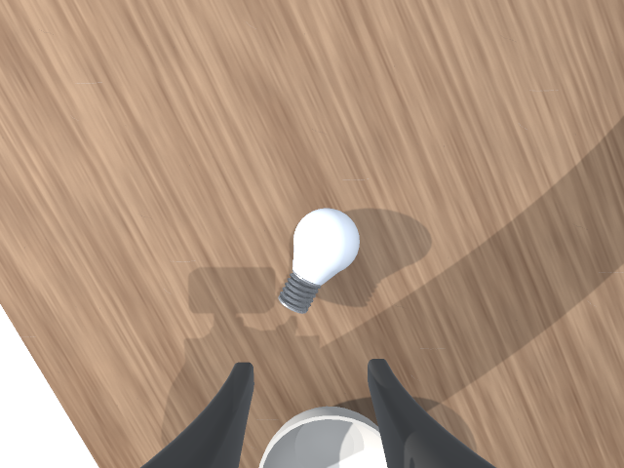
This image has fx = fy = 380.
Report the depth value at the spot at (480, 404). In cm, please.
Answer:
Around 32.6 cm
How far off is the spot at (411, 155) from the spot at (96, 120)? In cm, please.
Answer:
Around 25.0 cm
The bulb at pixel (319, 255) is how far from the camera? In cm, please.
Answer:
Around 26.2 cm
please estimate depth for the spot at (411, 155)
In cm, please.
Answer:
Around 29.7 cm
How far are the bulb at pixel (319, 255) and the bowl at pixel (326, 442) from each other? In cm, please.
Answer:
Around 18.0 cm
